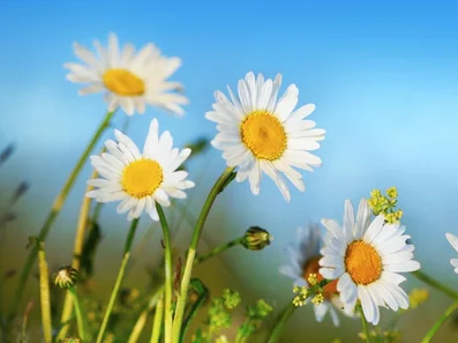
Teleop here, how wide is the white daisy flower at (265, 133) so I can set the jaws?
a) 3.1 centimeters
b) 4.4 centimeters
Answer: b)
Teleop here, how wide is the yellow pollen disc at (263, 135) so I can set the jaws (centimetres)?
Answer: 1.8 centimeters.
The white daisy flower at (265, 133) and the yellow pollen disc at (263, 135): distance (centimetres)?
Answer: 0.2 centimeters.
How far does the slender plant stem at (189, 271) lie from the point of view of this shot?
a) 32.7 centimeters
b) 19.7 centimeters
c) 54.1 centimeters
Answer: a)
Estimate how far from the lens the white daisy flower at (265, 133) is.
a) 18.7 centimeters
b) 35.2 centimeters
Answer: b)
how far away is the yellow pollen disc at (263, 135) from the camera in this shot
a) 67.0 centimeters
b) 35.0 centimeters
Answer: b)
